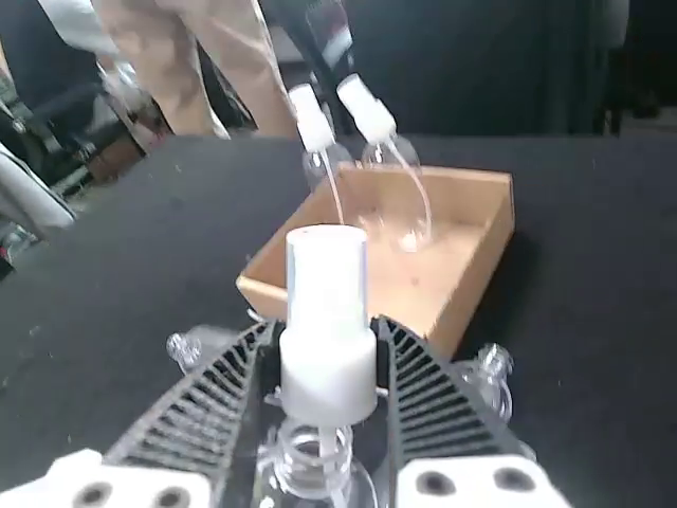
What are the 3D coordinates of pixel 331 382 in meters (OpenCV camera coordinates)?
(0.000, 0.032, 0.115)

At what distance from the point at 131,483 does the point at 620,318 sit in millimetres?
279

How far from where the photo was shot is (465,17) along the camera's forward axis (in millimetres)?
600

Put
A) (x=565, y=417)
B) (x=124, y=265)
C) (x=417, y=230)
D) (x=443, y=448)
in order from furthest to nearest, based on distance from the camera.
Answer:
(x=124, y=265) > (x=417, y=230) > (x=565, y=417) > (x=443, y=448)

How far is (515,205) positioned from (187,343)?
258mm

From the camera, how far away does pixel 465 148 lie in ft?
1.375

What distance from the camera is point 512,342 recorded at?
11.25 inches

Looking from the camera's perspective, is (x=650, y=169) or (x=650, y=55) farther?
(x=650, y=55)

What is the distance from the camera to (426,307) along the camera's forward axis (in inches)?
12.48

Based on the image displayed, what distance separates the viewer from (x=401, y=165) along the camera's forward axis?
341 millimetres

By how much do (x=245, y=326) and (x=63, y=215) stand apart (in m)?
1.332

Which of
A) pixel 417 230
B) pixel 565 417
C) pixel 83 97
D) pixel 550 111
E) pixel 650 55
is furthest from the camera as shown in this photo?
pixel 83 97

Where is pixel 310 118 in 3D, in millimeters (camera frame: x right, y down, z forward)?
(-15, -90, 329)

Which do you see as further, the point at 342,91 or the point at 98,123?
the point at 98,123

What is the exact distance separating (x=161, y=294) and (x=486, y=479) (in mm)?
393

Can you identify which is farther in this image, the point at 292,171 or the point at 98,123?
the point at 98,123

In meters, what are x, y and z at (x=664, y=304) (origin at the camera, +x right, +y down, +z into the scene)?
(0.188, 0.031, 0.271)

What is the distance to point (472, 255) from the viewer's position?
0.925ft

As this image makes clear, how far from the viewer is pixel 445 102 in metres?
0.691

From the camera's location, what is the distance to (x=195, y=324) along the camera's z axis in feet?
1.273

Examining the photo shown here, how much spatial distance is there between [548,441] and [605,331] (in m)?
0.073

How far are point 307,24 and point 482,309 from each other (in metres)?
0.626

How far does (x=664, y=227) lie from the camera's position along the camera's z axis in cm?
30.4
